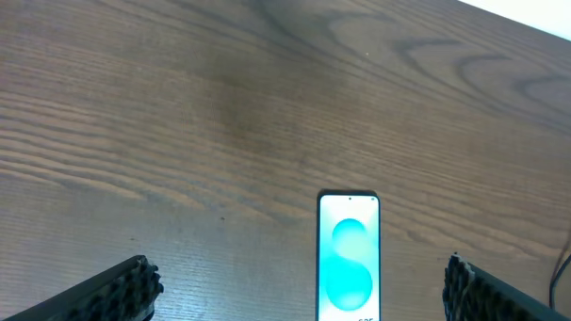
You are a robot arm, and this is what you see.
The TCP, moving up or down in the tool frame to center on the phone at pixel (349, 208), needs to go 0.124m down.
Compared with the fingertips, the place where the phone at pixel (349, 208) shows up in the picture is higher.
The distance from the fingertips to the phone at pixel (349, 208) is 0.264m.
